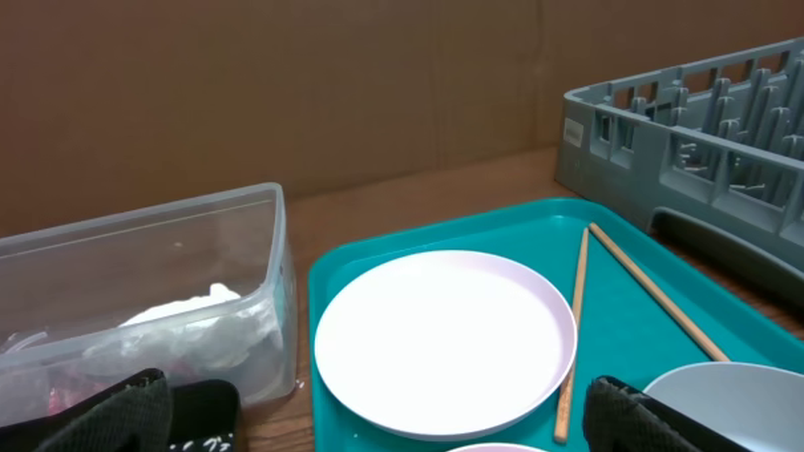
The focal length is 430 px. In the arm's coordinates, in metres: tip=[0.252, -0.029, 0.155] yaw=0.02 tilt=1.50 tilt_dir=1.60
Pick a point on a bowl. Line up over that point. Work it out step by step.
Bowl: pixel (740, 398)
Spot straight below the gripper: below the image
Offset right in the image ≈ 0.170 m
Offset up in the image ≈ 0.086 m
Image right, in the arm's axes = (cos(yaw), sin(yaw)) = (cos(0.02), sin(0.02)) = (1.000, 0.020)
Image up, in the arm's axes = (-sin(yaw), cos(yaw)) = (-0.020, 1.000)
Move = offset right * image right + offset up * image up = 0.170 * (1.000, 0.020) + 0.086 * (-0.020, 1.000) = (0.168, 0.089) m
Target = tip + move = (0.252, -0.029) + (0.168, 0.089) = (0.420, 0.060) m
Distance to move = sqrt(0.168^2 + 0.089^2) = 0.190 m
Lined up to begin with (within 0.02 m)? 0.190 >= 0.02, so no
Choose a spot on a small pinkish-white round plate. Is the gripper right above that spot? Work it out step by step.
Small pinkish-white round plate: pixel (445, 340)
Spot straight below the gripper: below the image
Offset right in the image ≈ 0.027 m
Offset up in the image ≈ 0.180 m
Image right, in the arm's axes = (cos(yaw), sin(yaw)) = (cos(0.02), sin(0.02)) = (1.000, 0.020)
Image up, in the arm's axes = (-sin(yaw), cos(yaw)) = (-0.020, 1.000)
Move = offset right * image right + offset up * image up = 0.027 * (1.000, 0.020) + 0.180 * (-0.020, 1.000) = (0.023, 0.181) m
Target = tip + move = (0.252, -0.029) + (0.023, 0.181) = (0.275, 0.152) m
Distance to move = sqrt(0.023^2 + 0.181^2) = 0.182 m
Lined up (within 0.02 m)? 0.182 >= 0.02, so no
